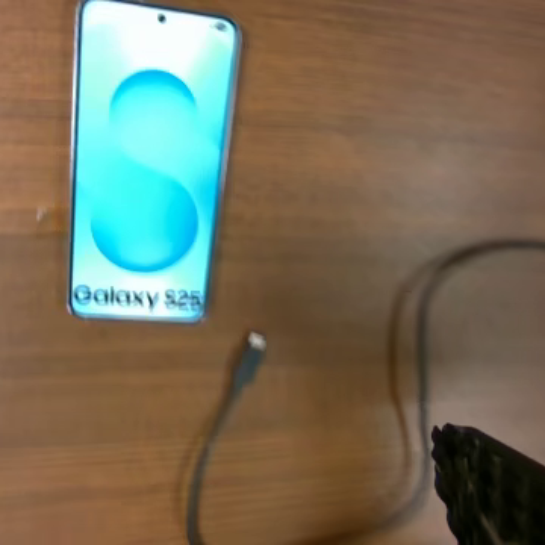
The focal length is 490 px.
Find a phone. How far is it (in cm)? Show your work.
Location: (155, 76)
Edges: (73, 157), (226, 165)
Size in pixels = sqrt((226 - 73)**2 + (165 - 157)**2) = 153 px
Real size ~ 7.2 cm
Depth = focal length * real size / size in pixels = 490 * 7.2 / 153 = 23.1 cm
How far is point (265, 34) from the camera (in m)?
0.232
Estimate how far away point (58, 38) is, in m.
0.215
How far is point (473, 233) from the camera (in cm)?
29.2
